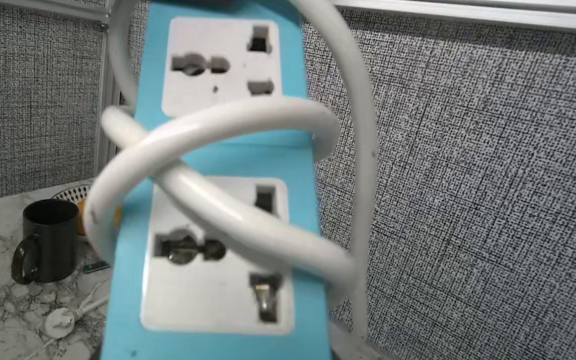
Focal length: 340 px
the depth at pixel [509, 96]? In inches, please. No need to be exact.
19 in

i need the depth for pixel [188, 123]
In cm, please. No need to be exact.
7 cm

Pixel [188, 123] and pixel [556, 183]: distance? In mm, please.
504 mm

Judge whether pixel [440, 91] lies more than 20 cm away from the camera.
Yes

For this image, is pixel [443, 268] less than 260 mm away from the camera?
No

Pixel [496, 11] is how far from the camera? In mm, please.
454 mm

